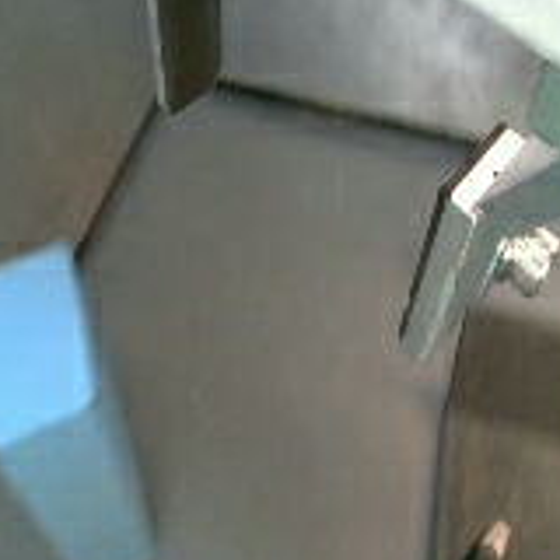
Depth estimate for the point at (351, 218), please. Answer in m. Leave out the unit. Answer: 0.33
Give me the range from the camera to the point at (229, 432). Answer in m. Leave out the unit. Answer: 0.26
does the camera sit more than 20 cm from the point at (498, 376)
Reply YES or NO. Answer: YES.
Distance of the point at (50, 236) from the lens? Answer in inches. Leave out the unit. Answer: 11
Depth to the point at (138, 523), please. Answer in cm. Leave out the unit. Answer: 21
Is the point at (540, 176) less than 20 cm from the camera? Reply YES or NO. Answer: YES.
